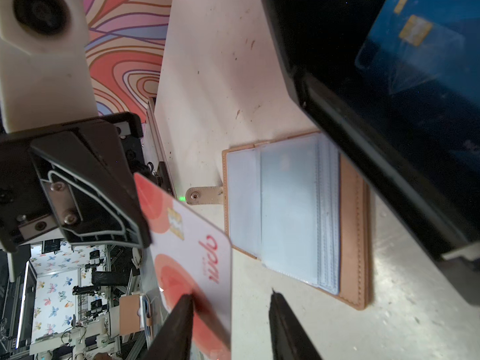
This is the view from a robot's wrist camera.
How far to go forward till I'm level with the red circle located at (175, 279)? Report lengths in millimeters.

9 millimeters

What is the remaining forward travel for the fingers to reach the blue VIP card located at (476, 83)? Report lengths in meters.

0.025 meters

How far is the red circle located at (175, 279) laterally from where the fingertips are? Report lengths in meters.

Left: 0.024 meters

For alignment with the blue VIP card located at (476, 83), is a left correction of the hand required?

No

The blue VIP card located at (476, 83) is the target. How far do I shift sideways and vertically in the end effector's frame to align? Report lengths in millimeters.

Right: 91 millimeters, up: 80 millimeters

